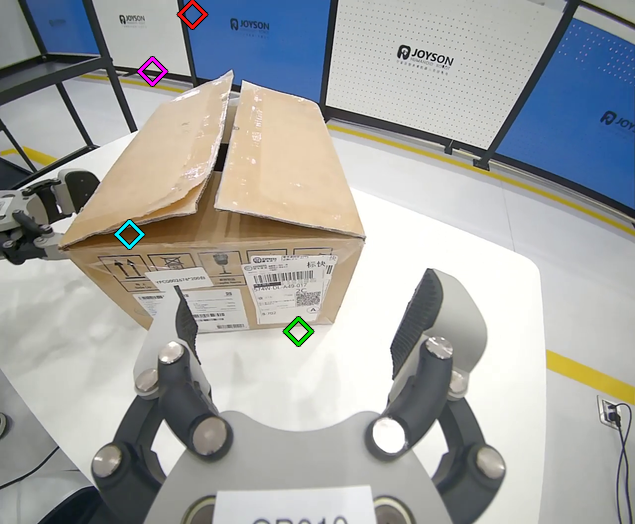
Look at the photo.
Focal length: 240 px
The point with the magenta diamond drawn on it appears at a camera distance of 2.48 m.
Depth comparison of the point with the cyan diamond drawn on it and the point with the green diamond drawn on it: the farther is the point with the green diamond drawn on it.
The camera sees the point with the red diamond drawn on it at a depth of 1.92 m.
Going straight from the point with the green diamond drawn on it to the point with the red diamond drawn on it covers 3.02 m.
